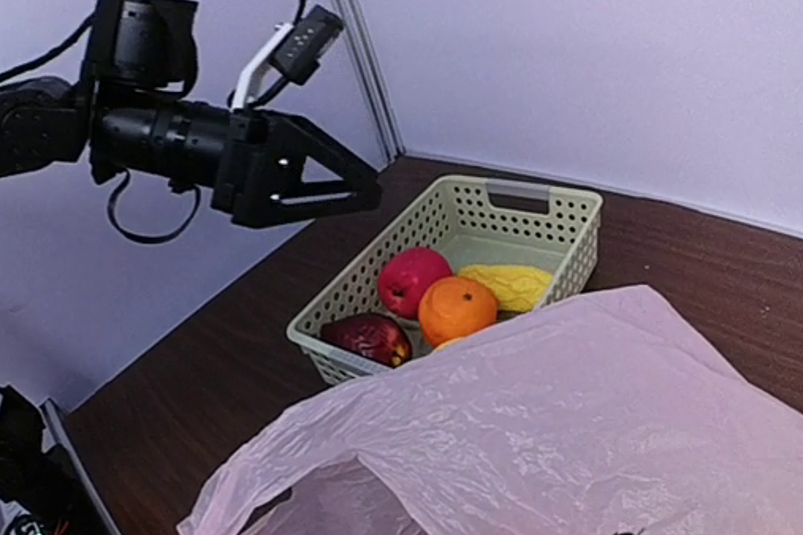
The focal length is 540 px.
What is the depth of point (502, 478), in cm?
23.1
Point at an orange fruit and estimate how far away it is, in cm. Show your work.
Location: (456, 306)
Endpoints: (420, 319), (493, 294)
Size in pixels = sqrt((493 - 420)^2 + (319 - 294)^2) = 77 px
True size: about 7.2 cm
Distance from the camera = focal length * true size / size in pixels = 540 * 7.2 / 77 = 50.5 cm
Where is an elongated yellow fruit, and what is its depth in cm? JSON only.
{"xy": [517, 285], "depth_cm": 51.2}
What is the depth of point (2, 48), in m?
0.50
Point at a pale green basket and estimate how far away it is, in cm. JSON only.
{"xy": [460, 219], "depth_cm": 65.8}
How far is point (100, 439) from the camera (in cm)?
57.6
